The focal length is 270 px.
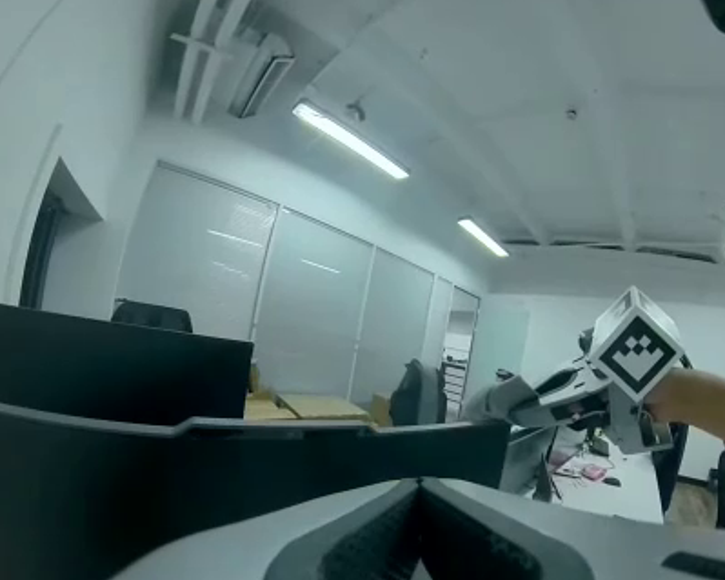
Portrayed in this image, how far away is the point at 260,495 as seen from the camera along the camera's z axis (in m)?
0.14

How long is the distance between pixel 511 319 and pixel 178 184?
4885 millimetres

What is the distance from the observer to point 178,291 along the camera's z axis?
2.18 meters

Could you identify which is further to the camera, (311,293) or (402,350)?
(402,350)

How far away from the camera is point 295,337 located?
275.5 centimetres

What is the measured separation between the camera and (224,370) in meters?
0.40

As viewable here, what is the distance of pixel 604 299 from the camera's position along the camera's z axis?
11.101 ft

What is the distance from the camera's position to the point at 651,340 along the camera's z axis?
15.0 centimetres

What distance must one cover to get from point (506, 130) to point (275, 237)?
2.58 m

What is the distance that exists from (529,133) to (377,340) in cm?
292.4

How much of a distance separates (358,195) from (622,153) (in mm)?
2845

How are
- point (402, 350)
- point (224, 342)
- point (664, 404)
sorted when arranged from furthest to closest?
1. point (402, 350)
2. point (224, 342)
3. point (664, 404)

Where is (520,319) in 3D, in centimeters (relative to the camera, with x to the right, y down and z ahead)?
(271.8, 43.0, 424.8)

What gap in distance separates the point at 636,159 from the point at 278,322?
409.3cm

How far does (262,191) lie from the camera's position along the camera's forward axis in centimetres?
261.3

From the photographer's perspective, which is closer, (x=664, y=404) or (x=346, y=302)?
(x=664, y=404)

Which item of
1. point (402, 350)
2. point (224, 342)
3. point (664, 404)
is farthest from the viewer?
point (402, 350)

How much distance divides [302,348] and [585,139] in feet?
11.91

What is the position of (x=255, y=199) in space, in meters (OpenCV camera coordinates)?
(-1.004, -0.860, 2.582)

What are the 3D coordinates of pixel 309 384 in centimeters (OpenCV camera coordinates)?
(-58.0, 97.9, 281.1)

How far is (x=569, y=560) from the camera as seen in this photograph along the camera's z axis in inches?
1.28

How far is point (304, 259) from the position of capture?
2.85 m

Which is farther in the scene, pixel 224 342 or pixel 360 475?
pixel 224 342
